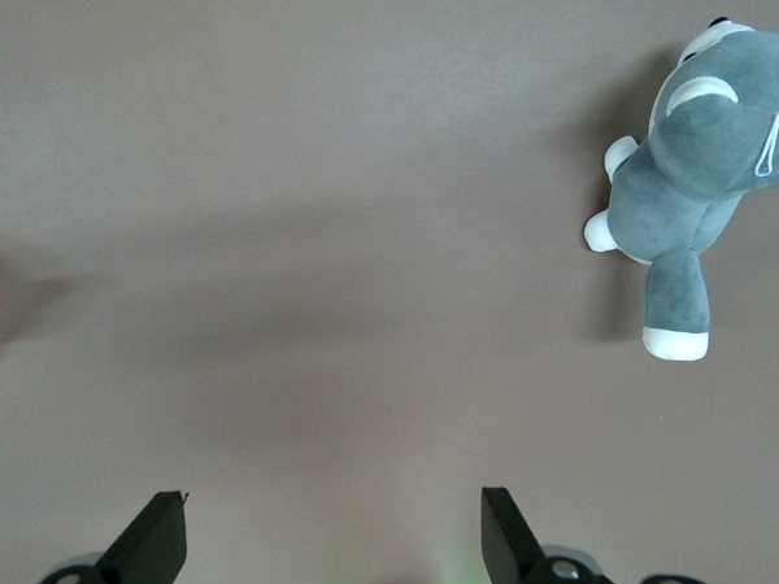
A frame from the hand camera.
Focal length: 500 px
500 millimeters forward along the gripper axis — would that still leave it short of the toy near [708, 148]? No
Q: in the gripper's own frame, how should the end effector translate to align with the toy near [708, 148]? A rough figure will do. Right: 260 millimeters, up: 155 millimeters
